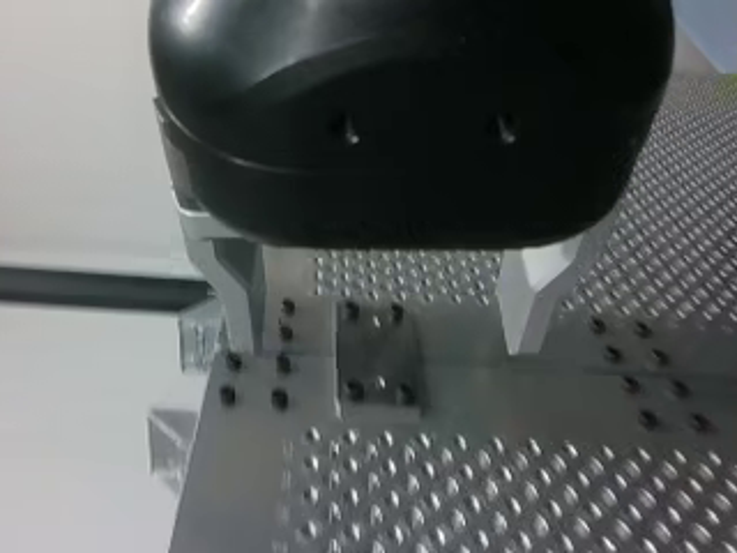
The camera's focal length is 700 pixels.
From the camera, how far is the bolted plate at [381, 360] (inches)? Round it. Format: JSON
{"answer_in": 17}
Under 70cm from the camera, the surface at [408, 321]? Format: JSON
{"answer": true}
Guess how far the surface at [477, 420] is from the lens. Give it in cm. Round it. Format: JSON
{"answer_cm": 40}
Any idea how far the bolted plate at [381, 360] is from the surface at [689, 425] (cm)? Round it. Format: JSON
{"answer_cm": 18}
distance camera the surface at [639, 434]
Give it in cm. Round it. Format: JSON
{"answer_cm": 40}
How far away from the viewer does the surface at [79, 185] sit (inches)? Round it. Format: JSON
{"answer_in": 64}
